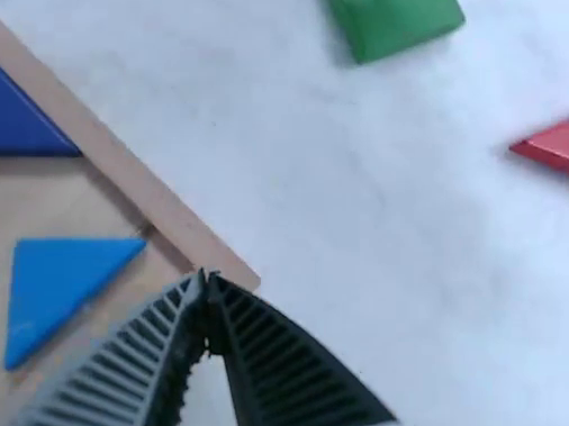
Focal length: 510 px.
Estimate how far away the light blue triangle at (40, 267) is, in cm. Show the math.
Actual span ≈ 2.4 cm
Opposite edges: (17, 242), (78, 308)
Span in pixels = √((78 - 17)² + (308 - 242)²) = 90 px
Distance = focal length · actual span / span in pixels = 510 · 2.4 / 90 = 13.6 cm
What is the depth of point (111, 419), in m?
0.082
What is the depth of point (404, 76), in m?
0.163
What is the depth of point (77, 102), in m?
0.144
